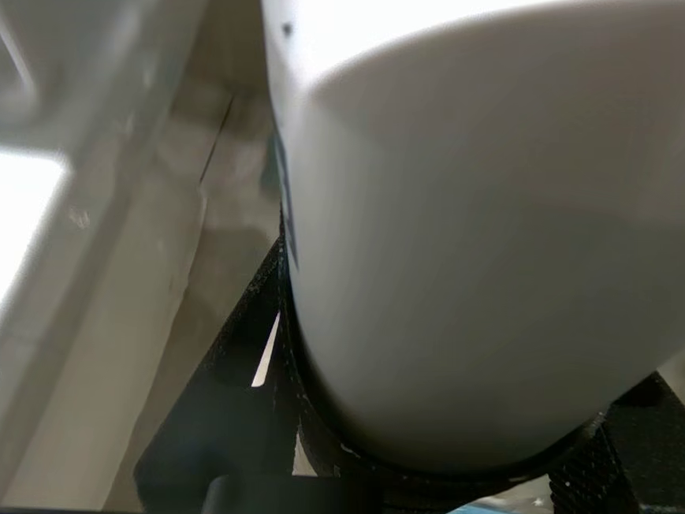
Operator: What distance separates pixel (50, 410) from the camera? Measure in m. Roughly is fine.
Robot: The camera is 0.21 meters from pixel (50, 410).
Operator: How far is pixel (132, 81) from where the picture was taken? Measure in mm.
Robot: Maybe 179 millimeters.
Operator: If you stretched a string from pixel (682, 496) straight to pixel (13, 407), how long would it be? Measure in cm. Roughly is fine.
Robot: It's about 19 centimeters.
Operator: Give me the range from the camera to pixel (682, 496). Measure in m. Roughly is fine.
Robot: Roughly 0.06 meters from the viewpoint.
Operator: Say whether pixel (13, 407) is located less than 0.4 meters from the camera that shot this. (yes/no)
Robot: Yes.
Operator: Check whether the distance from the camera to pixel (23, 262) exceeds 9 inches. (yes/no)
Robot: No.
